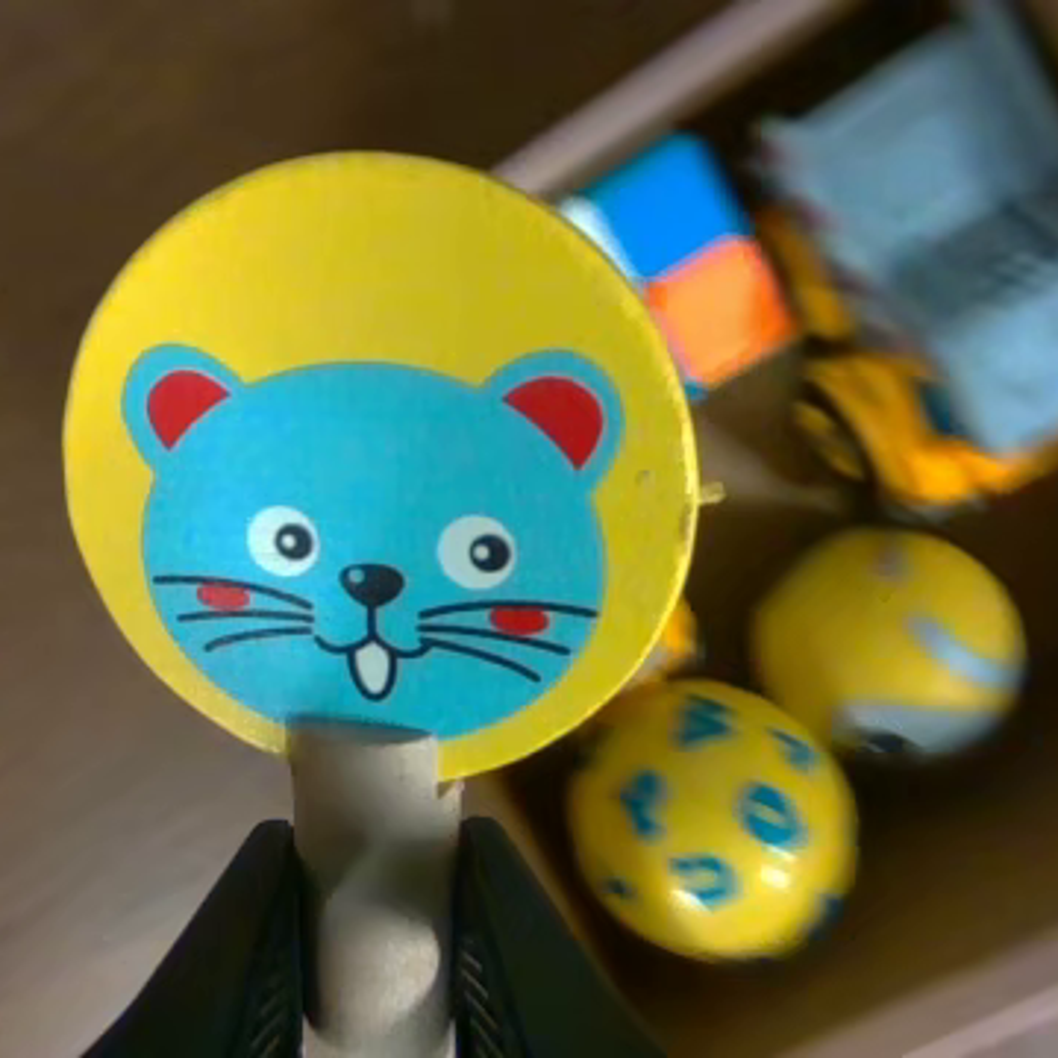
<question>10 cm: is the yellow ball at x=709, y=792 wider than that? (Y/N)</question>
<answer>N.</answer>
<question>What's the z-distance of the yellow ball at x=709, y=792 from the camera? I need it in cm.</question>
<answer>Roughly 20.9 cm.</answer>
